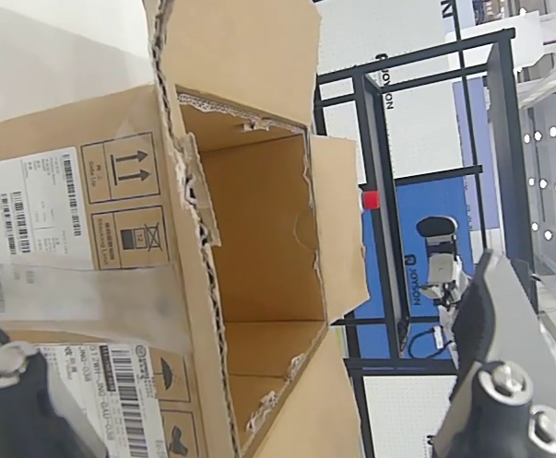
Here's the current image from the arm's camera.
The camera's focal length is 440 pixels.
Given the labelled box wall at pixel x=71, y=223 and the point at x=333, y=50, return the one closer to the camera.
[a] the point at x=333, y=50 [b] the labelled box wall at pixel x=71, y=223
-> [b]
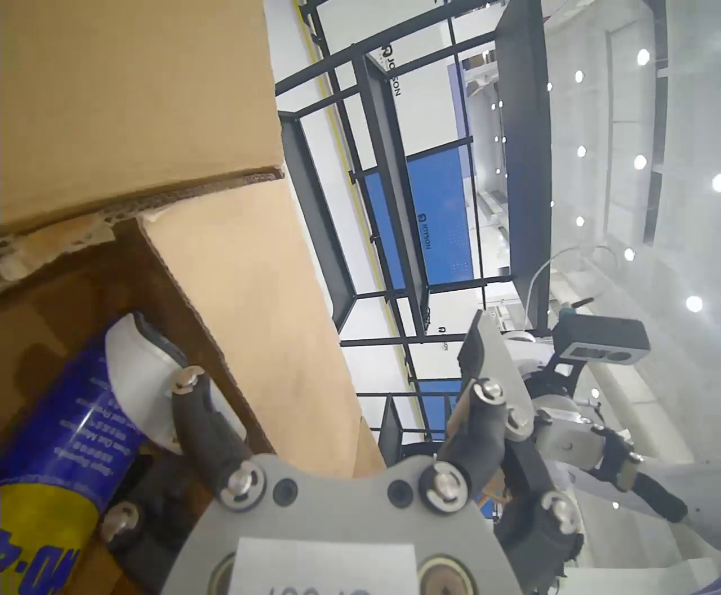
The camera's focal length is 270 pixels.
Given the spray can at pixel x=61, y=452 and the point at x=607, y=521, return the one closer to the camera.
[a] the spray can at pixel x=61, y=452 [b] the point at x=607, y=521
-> [a]
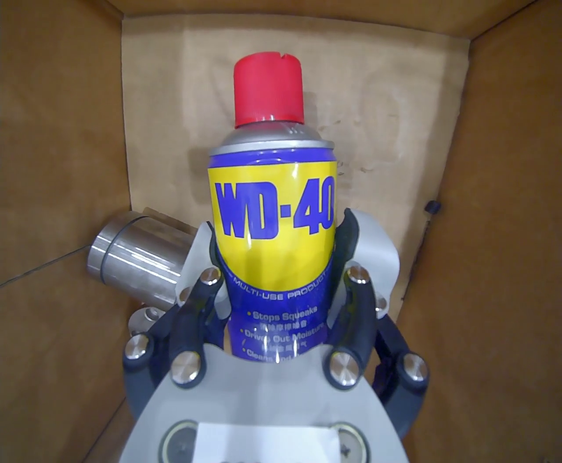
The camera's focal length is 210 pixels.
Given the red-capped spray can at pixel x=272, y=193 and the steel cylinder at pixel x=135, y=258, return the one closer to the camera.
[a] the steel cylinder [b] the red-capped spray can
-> [b]
